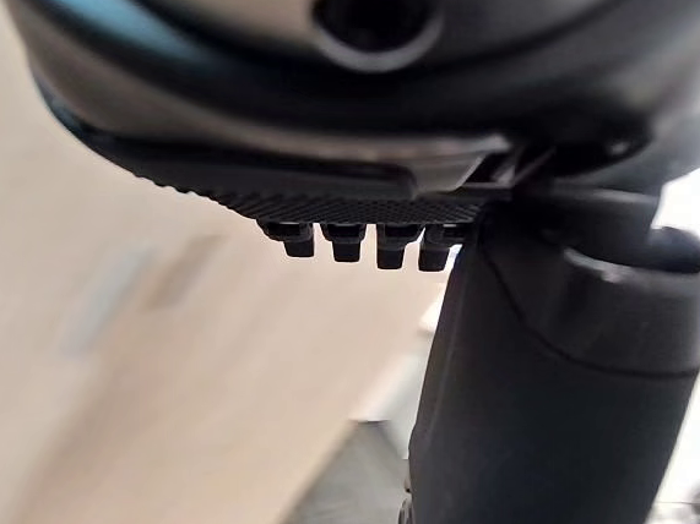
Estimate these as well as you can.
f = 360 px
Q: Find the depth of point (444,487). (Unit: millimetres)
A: The camera sees point (444,487) at a depth of 62 millimetres.
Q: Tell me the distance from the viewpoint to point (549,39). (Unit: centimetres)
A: Seen from the camera, point (549,39) lies at a depth of 3.9 centimetres.
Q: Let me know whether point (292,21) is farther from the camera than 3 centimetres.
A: yes
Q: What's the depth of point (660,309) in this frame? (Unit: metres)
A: Point (660,309) sits 0.043 metres from the camera.
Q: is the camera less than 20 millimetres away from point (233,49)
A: no
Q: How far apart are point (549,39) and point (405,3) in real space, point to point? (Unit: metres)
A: As the crow flies, point (549,39) to point (405,3) is 0.016 metres.
